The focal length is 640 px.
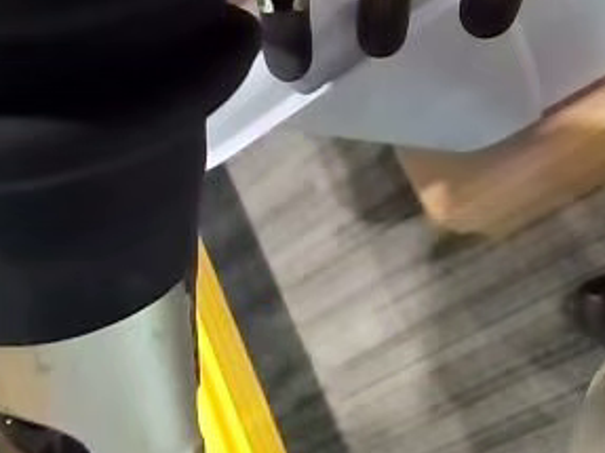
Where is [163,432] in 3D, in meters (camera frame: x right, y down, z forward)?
(-0.017, 0.026, 0.080)

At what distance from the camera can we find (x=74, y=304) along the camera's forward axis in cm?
6.5

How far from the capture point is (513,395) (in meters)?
0.610

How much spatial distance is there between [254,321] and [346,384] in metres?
0.134

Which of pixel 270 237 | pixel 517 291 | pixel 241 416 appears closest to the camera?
pixel 241 416

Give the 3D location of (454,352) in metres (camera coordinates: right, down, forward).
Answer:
(0.150, 0.123, 0.639)

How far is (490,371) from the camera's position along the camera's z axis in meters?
0.621

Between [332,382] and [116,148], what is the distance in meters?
0.670

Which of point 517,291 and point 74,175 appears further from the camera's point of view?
point 517,291

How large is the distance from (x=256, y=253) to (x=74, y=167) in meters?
0.703

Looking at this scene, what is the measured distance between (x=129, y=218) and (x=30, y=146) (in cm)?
1.3

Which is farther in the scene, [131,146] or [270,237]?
[270,237]

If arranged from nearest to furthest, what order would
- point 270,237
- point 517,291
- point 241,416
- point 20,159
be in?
point 20,159 < point 241,416 < point 517,291 < point 270,237

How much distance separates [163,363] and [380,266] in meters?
0.615

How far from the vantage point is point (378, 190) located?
2.252 ft

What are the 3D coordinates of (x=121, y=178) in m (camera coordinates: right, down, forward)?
(-0.017, -0.005, 0.060)

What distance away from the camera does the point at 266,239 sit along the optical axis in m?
0.751

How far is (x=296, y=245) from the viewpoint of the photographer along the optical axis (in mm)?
732

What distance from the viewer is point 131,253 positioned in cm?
6.5

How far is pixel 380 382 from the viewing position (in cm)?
67.5

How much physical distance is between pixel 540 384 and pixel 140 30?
0.614m

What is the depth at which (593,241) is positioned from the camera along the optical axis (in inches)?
23.00
